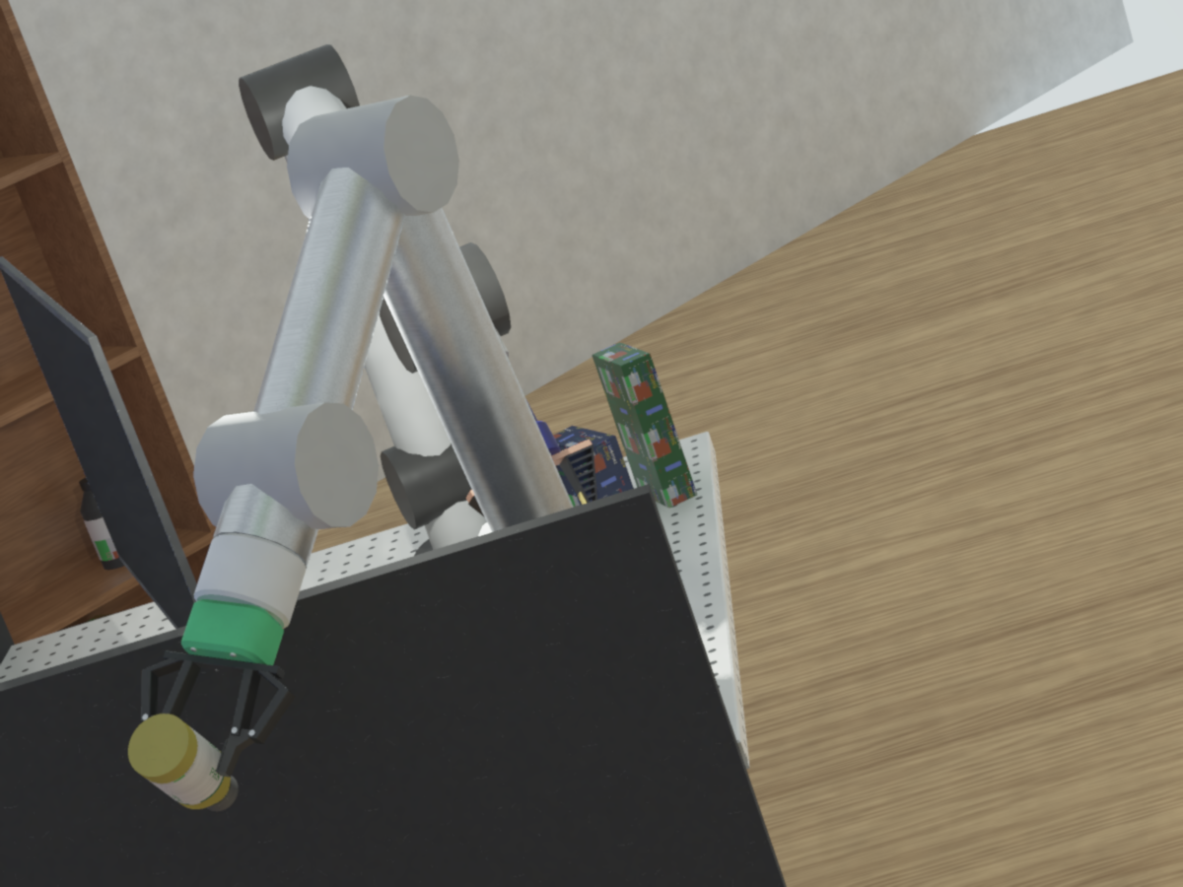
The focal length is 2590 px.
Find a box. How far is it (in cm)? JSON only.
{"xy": [645, 423], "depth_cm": 283.0}
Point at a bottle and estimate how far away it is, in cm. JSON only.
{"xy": [180, 763], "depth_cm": 186.1}
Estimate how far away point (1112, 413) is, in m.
4.743
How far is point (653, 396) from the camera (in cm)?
282.8
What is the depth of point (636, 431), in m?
2.851
